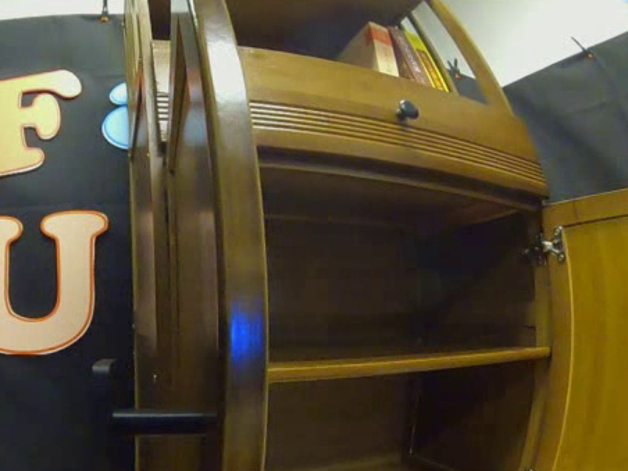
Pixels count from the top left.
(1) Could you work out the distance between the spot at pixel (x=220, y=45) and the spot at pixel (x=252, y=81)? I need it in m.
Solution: around 0.298 m
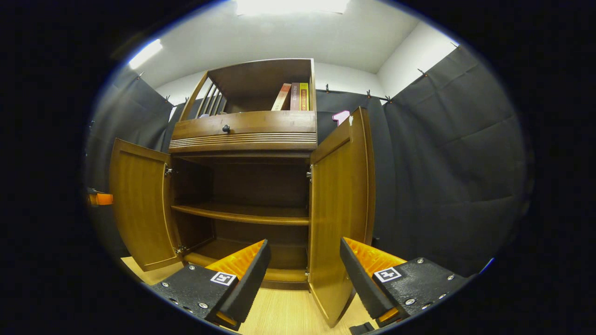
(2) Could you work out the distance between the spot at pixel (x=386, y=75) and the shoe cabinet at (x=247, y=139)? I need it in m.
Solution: around 2.492 m
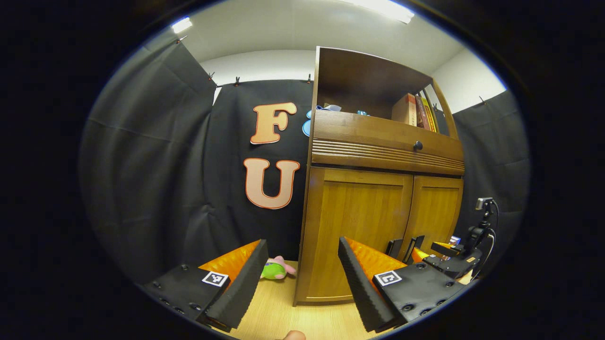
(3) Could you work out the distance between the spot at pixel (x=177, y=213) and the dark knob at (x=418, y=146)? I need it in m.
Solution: around 1.016 m
